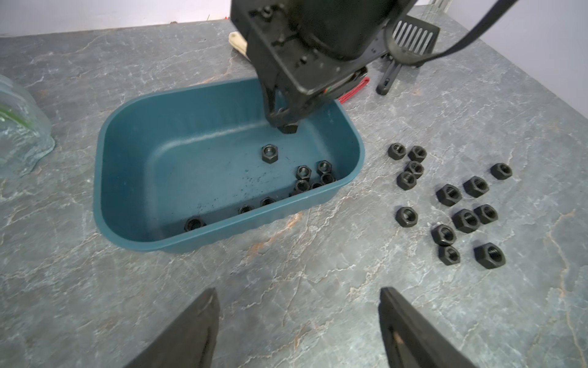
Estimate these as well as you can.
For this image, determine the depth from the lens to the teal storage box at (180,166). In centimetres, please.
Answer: Approximately 25.5 centimetres.
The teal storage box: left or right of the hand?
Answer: Left.
